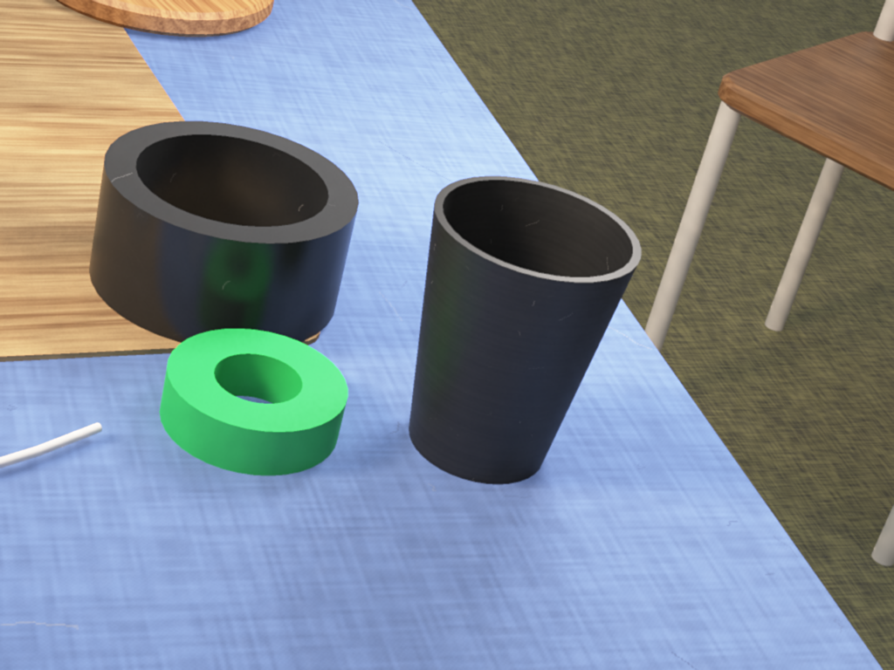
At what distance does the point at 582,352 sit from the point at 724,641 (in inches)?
4.31

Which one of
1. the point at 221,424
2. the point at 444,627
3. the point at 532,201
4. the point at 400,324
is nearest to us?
the point at 444,627

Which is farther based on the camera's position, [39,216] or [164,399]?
[39,216]

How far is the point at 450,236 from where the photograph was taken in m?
0.58

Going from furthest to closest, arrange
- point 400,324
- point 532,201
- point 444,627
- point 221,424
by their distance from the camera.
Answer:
point 400,324, point 532,201, point 221,424, point 444,627

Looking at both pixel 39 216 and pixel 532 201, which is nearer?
pixel 532 201

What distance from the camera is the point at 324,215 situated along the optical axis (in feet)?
2.17

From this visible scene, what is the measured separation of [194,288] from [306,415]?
0.08 m

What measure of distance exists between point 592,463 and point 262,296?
0.14 meters

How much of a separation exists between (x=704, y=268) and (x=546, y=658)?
2.12 metres

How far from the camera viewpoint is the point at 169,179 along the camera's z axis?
703mm

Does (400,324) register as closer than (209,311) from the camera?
No

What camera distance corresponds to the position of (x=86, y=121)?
795 millimetres

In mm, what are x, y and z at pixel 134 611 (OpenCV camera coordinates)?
(-95, 85, 523)

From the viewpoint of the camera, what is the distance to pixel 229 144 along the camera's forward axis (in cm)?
70.6

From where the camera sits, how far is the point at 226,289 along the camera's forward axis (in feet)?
2.10

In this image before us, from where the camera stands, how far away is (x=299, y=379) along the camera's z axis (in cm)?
62.1

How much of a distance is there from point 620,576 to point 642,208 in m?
2.21

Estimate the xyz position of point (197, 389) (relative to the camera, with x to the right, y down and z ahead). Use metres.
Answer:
(-0.087, 0.019, 0.599)

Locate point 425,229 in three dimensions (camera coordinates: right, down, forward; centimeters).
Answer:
(-1.0, -4.9, 78.5)

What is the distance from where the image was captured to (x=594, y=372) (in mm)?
709

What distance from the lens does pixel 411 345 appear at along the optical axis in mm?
695
